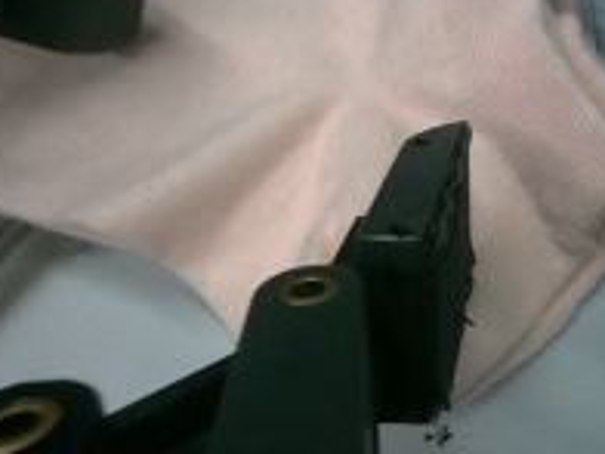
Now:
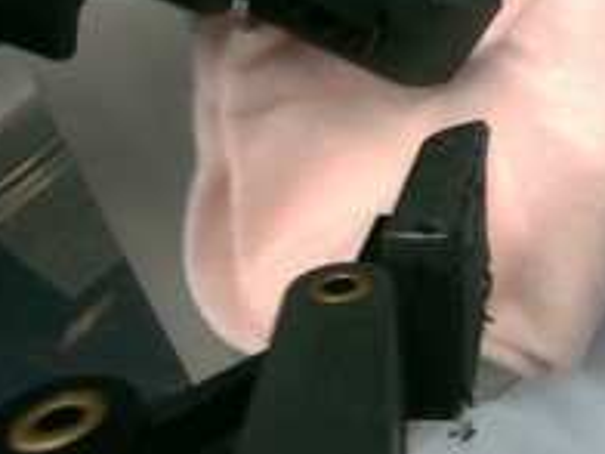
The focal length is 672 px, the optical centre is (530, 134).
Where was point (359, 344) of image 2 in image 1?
on the gripper
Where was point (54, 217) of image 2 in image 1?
out of view
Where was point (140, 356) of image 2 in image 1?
out of view
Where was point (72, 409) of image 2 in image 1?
on the gripper
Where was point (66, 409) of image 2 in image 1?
on the gripper
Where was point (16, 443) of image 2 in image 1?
on the gripper
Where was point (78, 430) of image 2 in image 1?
on the gripper
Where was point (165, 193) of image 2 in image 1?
out of view
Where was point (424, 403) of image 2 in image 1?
on the gripper
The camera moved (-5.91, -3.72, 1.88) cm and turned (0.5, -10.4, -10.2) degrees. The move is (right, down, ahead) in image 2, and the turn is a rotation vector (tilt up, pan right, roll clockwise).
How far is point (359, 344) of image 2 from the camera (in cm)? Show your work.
In image 1: it moves with the camera, so can't triangulate
Depth by eye ≈ 5.7 cm
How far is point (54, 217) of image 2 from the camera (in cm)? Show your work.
In image 1: out of view, so can't triangulate
Depth by eye ≈ 17.9 cm
